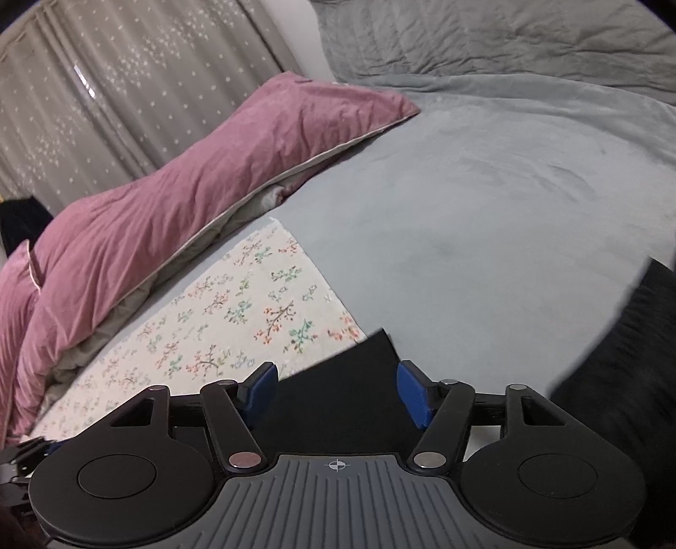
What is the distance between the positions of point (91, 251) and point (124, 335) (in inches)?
8.55

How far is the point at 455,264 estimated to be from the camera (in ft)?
0.944

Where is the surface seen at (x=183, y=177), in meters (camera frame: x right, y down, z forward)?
(-0.326, -0.241, 0.570)

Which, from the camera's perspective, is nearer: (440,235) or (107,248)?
(440,235)

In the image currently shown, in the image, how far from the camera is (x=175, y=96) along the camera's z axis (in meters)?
1.614

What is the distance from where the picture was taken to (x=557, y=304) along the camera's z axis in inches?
8.17

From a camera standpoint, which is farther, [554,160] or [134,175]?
[134,175]

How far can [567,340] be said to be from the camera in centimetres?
18.5

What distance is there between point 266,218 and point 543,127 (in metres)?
0.512

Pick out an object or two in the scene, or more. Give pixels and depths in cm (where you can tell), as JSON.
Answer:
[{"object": "grey quilted blanket", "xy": [507, 38]}, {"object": "black pants", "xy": [350, 380], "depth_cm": 25.2}, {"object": "pink duvet", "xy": [177, 194], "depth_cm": 55.6}, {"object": "grey-blue bedsheet", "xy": [485, 220], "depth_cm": 30.7}]

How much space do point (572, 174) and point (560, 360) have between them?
0.248 m

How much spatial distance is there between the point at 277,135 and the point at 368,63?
623 millimetres

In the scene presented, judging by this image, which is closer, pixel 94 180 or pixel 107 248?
pixel 107 248

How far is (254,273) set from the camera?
447 millimetres

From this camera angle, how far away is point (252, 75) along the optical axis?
172.7cm

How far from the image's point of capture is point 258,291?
16.14 inches

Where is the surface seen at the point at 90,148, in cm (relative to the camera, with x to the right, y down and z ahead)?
(-173.3, -100.6, 151.6)

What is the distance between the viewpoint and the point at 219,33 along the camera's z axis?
147.6 centimetres
